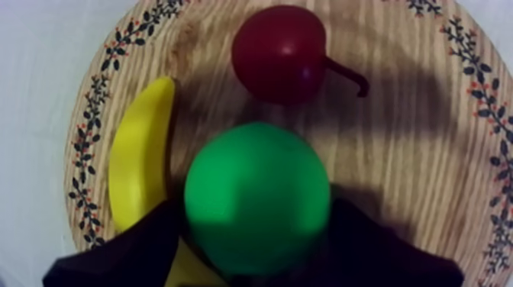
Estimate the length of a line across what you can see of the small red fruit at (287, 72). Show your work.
Real size ≈ 4.1 cm
Opposite edges: (256, 97), (325, 43)
Size in pixels = √((325 − 256)² + (97 − 43)²) = 88 px
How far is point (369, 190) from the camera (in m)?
0.154
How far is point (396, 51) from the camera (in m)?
0.147
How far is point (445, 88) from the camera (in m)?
0.141
